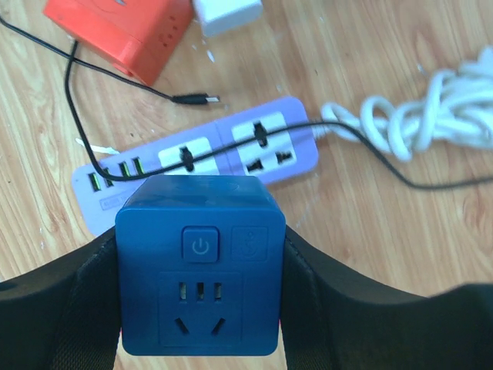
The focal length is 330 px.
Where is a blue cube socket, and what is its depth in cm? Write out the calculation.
Position in the image: (199, 223)
Edges: (119, 265), (281, 265)
Span in pixels = 281 - 119 = 162 px
True span ≈ 5.6 cm
Depth = focal length × true span / span in pixels = 330 × 5.6 / 162 = 11.4 cm
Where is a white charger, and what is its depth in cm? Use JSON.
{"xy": [223, 15], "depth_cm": 21.1}
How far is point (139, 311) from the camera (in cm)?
11.8
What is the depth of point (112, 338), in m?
0.11
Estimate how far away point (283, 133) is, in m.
0.21
